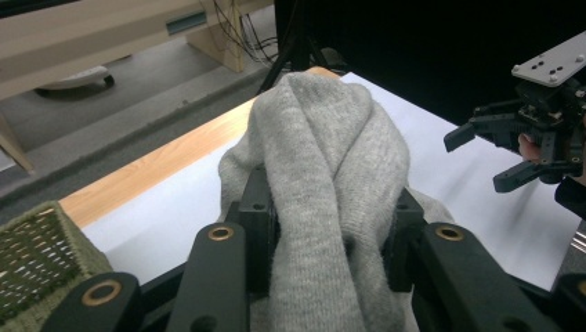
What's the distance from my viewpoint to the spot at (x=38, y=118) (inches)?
Roughly 63 in from the viewpoint.
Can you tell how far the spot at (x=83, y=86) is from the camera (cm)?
Around 180 cm.
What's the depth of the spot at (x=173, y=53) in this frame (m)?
Estimated at 2.08 m.
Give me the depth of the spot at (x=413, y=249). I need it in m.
It's 0.08 m away.
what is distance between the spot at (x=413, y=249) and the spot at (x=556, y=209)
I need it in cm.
About 54 cm.
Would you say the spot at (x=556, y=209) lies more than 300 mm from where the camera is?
Yes.
